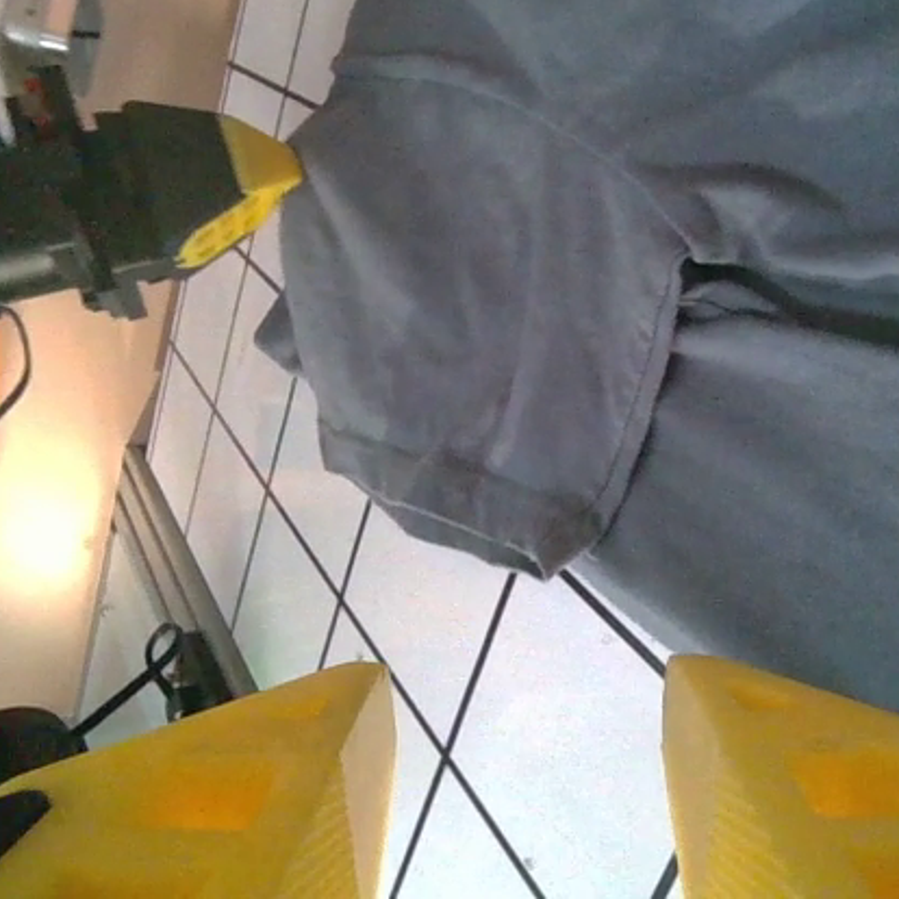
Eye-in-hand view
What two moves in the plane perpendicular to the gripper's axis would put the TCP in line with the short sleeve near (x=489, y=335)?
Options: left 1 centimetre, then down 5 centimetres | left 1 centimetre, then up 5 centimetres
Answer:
left 1 centimetre, then down 5 centimetres
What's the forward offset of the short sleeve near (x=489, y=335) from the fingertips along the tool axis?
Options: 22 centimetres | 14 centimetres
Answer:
22 centimetres
